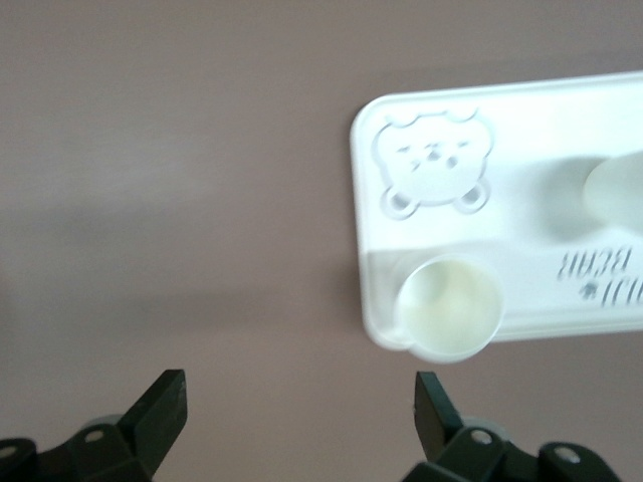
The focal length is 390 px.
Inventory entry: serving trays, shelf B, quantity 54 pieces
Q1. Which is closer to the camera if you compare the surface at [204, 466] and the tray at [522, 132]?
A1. tray at [522, 132]

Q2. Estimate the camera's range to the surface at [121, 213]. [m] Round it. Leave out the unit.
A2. 0.35

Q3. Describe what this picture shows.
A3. A white tray with a cartoon animal face and some lettering sits on a plain brownish surface with white cup-like objects on it, and two black gripper fingers reach in from the bottom edge.

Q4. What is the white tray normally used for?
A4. Holding or carrying items

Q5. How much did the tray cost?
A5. The photo doesn't show what the tray cost, so I can't tell.

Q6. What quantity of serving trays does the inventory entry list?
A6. 54 pieces

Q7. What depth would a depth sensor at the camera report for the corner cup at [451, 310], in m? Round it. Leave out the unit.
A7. 0.36

